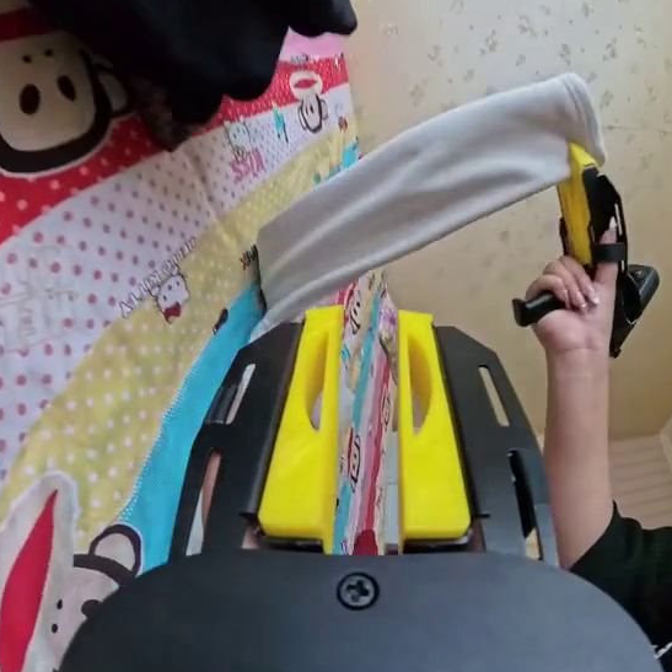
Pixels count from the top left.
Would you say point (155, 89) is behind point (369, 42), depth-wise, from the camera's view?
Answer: No.
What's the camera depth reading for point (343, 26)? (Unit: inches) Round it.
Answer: 11
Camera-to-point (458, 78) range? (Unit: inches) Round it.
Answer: 42
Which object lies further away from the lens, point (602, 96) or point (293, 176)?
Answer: point (602, 96)
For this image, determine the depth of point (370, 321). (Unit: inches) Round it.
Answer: 57
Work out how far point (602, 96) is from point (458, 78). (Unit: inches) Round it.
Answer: 26
